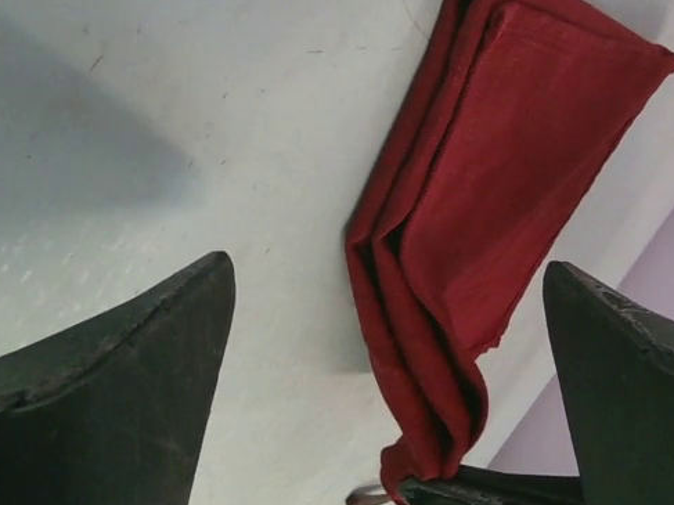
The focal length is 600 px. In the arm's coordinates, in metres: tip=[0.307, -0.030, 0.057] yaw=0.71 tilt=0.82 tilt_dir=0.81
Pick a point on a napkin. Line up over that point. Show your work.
Napkin: at (498, 172)
Where the gripper would land: (266, 179)
Offset right in the picture ≈ 0.109 m
Offset up in the picture ≈ -0.065 m
Picture right, in the arm's axes = (cos(yaw), sin(yaw)) = (cos(0.71), sin(0.71)) = (0.758, 0.652)
Picture up, in the arm's axes = (-sin(yaw), cos(yaw)) = (-0.652, 0.758)
Move = offset right × picture right + offset up × picture up = 0.109 × (0.758, 0.652) + (-0.065) × (-0.652, 0.758) = (0.125, 0.022) m
Target = tip + move = (0.307, -0.030) + (0.125, 0.022) = (0.432, -0.008) m
Length of the move = √(0.125² + 0.022²) = 0.127 m
Lined up to begin with (within 0.02 m)? 0.127 ≥ 0.02, so no
